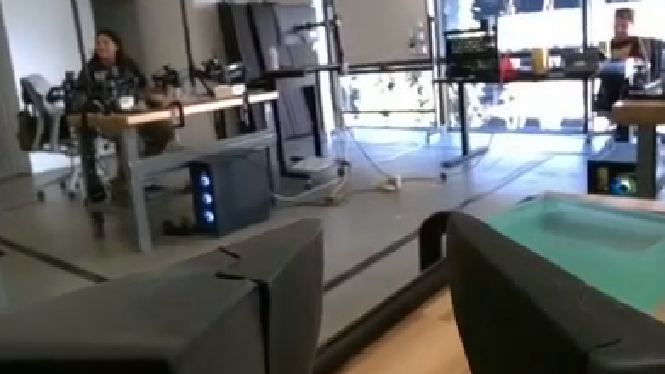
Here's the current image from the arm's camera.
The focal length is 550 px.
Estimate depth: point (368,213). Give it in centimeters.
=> 365.3
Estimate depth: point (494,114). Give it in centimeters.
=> 449.7
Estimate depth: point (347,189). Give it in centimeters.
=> 420.5
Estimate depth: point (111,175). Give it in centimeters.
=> 364.9
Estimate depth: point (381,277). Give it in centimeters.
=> 271.0
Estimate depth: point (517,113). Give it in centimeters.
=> 437.1
